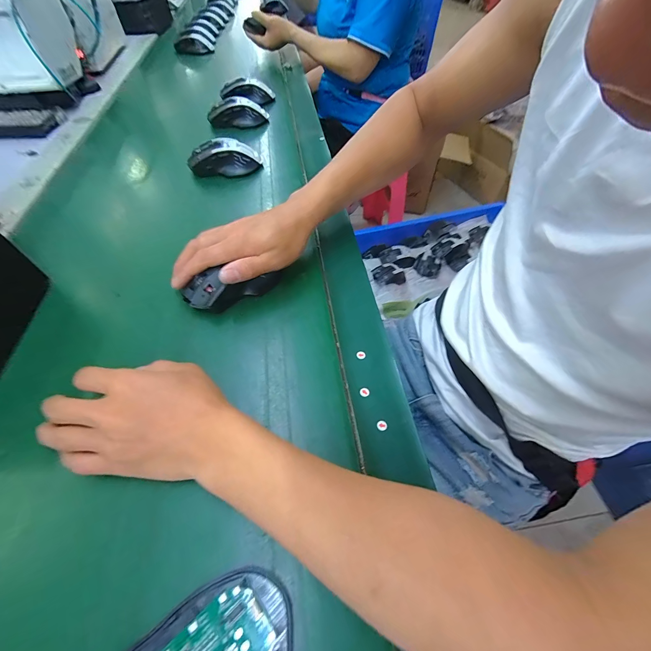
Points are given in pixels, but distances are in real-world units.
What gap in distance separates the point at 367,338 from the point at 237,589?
0.214 metres

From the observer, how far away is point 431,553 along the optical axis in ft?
0.504

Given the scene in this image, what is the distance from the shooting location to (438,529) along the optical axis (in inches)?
6.38

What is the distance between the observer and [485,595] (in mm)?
144

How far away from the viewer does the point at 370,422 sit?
0.255m

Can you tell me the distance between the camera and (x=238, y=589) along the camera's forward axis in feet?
0.608

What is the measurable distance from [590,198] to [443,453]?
318mm

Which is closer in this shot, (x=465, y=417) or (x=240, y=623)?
(x=240, y=623)

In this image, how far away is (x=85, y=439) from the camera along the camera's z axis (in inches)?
8.40

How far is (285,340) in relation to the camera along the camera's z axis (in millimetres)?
308

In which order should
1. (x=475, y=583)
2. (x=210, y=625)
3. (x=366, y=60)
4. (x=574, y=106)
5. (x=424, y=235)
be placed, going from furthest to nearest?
1. (x=424, y=235)
2. (x=366, y=60)
3. (x=574, y=106)
4. (x=210, y=625)
5. (x=475, y=583)

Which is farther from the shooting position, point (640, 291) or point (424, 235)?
point (424, 235)

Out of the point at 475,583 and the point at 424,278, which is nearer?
the point at 475,583

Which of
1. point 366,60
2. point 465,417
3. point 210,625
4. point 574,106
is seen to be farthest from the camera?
point 366,60

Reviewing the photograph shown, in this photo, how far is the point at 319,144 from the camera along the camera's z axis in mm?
550

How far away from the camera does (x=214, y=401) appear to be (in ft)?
0.727

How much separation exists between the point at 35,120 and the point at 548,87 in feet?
2.706

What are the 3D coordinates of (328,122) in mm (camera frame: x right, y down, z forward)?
(9, -664, 981)

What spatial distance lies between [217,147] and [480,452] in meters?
0.576

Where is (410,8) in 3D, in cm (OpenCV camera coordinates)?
(21.0, -78.4, 74.2)

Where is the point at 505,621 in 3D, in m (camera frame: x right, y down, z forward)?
(0.083, 0.137, 0.139)

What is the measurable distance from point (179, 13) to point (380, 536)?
6.281 ft

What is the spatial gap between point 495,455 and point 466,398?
0.075 m
